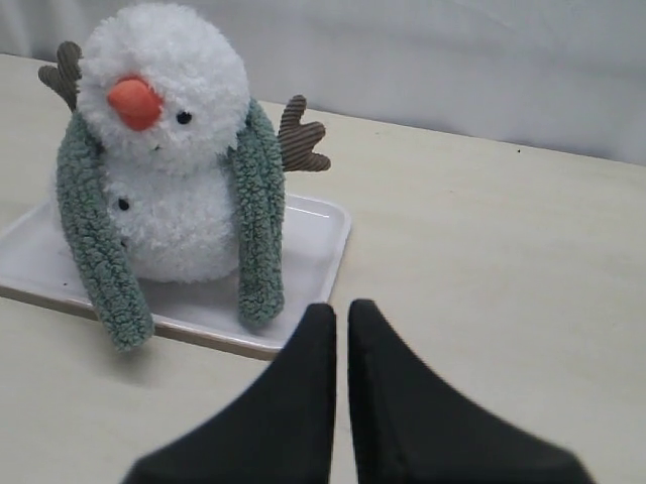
- greater camera distance (the white tray located at (313, 242), the green scarf located at (258, 221)): white tray
- distance from the fluffy white plush snowman located at (173, 193) to the green scarf located at (258, 221) (cm): 6
- straight-line distance the spot at (485, 19) to the white tray located at (313, 242) (cm): 37
- the fluffy white plush snowman located at (173, 193) vs the spot at (471, 225) nearer: fluffy white plush snowman located at (173, 193)
- the spot at (594, 211) distance to camera (cm): 55
- foreground pick, the spot at (138, 116) vs the spot at (210, 229): spot at (138, 116)
- the spot at (485, 19) range from camera (cm): 61
